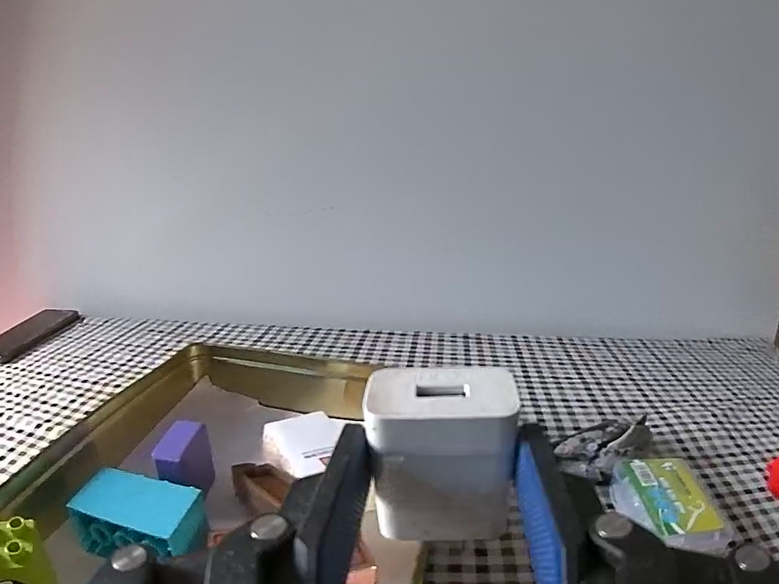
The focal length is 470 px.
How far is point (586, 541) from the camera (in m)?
0.075
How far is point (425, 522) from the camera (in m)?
0.122
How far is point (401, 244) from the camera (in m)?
0.527
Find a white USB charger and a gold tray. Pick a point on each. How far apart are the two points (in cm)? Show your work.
White USB charger: pixel (441, 447), depth ≈ 10.8 cm
Gold tray: pixel (67, 439), depth ≈ 18.9 cm
Gap in the image plane ≈ 20.3 cm
Depth gap = 18.9 - 10.8 = 8.1 cm
Straight-line distance = √(gap in the image plane² + depth gap²) = √(20.3² + 8.1²) = 21.9 cm
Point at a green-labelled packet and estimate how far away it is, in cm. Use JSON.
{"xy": [669, 497], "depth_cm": 22.8}
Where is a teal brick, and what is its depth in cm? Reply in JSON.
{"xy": [137, 513], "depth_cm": 16.8}
